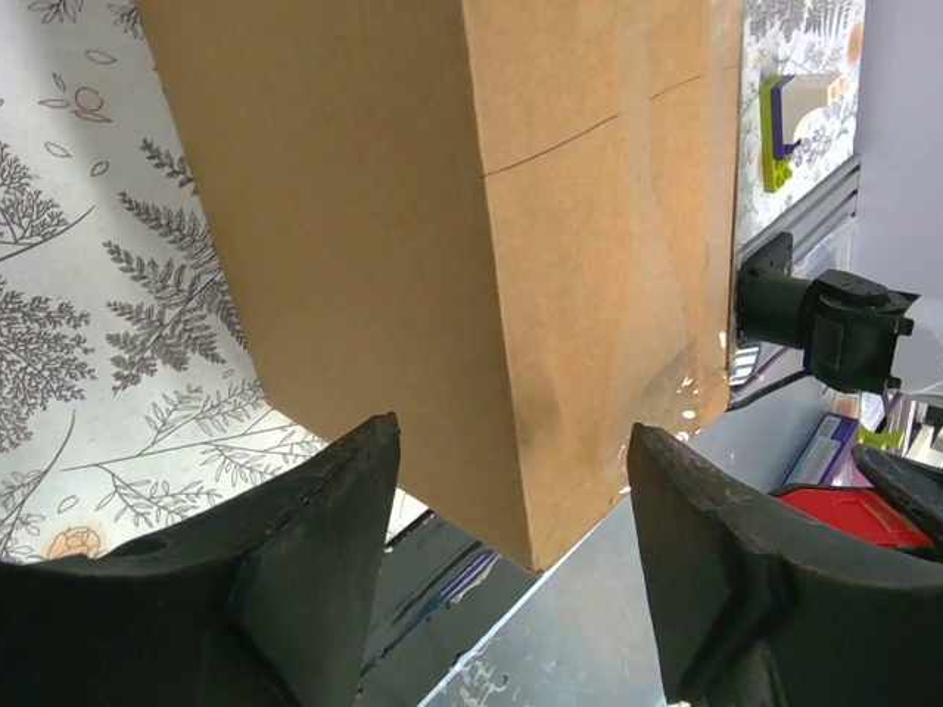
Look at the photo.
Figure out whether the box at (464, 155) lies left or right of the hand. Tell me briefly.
To bring the tool in line with the box at (464, 155), nudge it left.

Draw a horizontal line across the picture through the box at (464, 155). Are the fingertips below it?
Yes.

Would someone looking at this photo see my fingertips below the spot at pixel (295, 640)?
No.

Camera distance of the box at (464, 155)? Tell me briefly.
From the viewpoint of this photo, the box at (464, 155) is 5.0 inches away.

